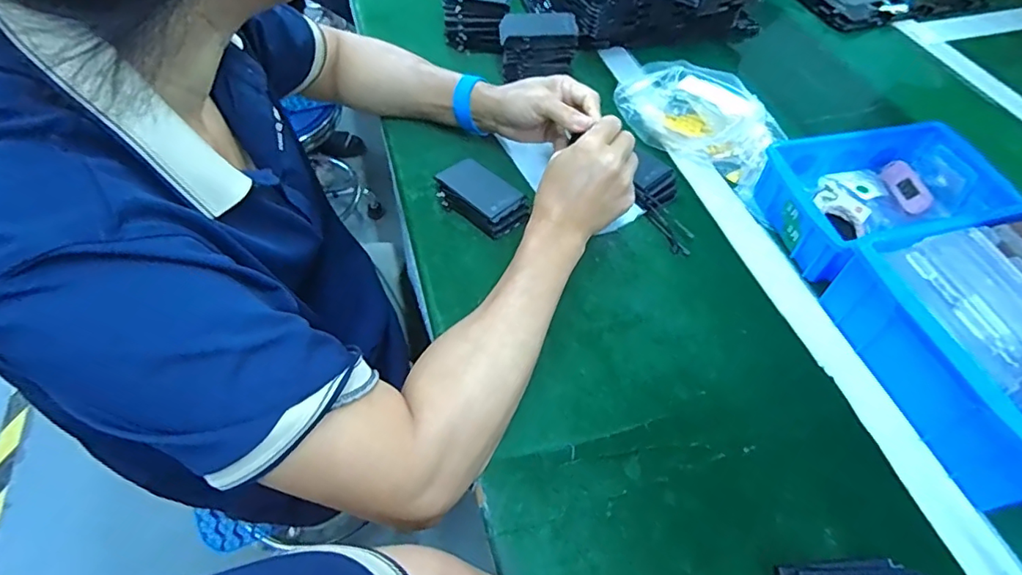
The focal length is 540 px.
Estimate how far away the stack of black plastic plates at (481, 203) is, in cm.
52.8
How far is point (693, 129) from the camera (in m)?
0.55
